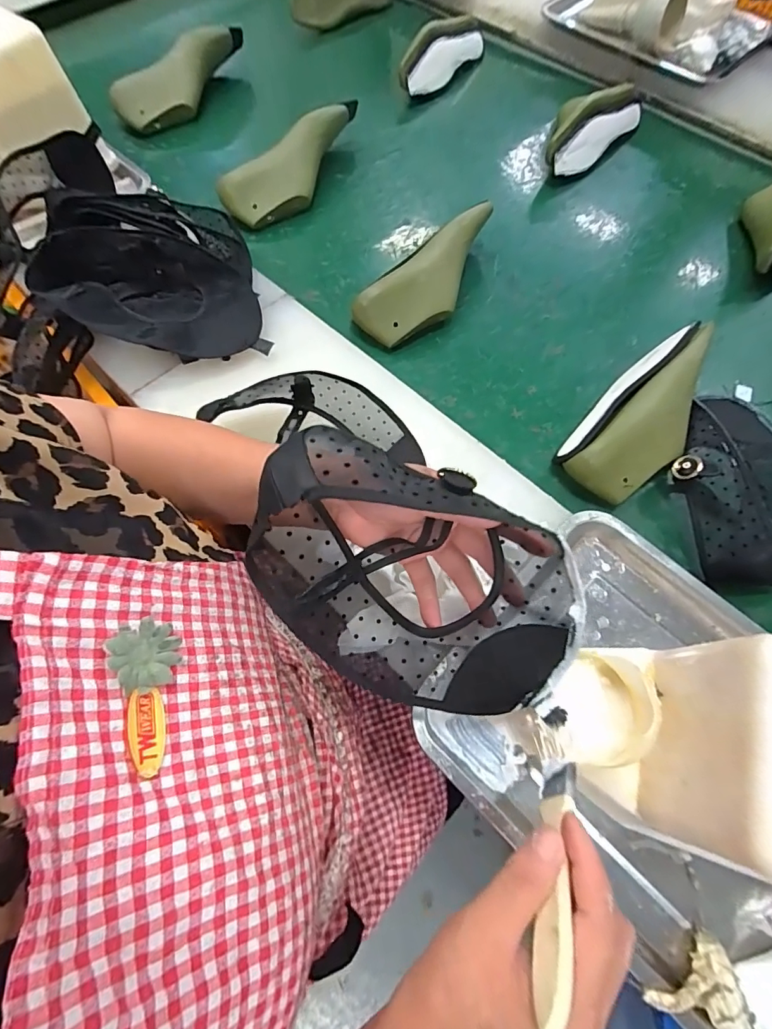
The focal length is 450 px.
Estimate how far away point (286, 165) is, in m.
0.696
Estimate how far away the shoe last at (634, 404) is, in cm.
54.1
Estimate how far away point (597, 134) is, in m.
0.730
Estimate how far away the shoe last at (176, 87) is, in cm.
84.8
